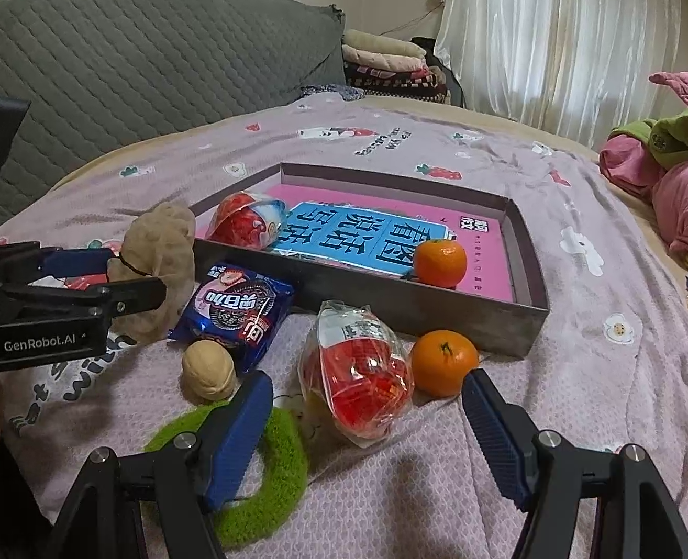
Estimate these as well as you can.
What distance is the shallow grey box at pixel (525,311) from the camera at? approx. 6.4 inches
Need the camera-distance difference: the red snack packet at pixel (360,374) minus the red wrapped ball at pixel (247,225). approx. -4.4 inches
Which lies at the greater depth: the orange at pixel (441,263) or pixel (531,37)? pixel (531,37)
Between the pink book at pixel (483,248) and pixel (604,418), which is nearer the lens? pixel (604,418)
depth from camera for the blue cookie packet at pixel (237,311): approx. 7.0 inches
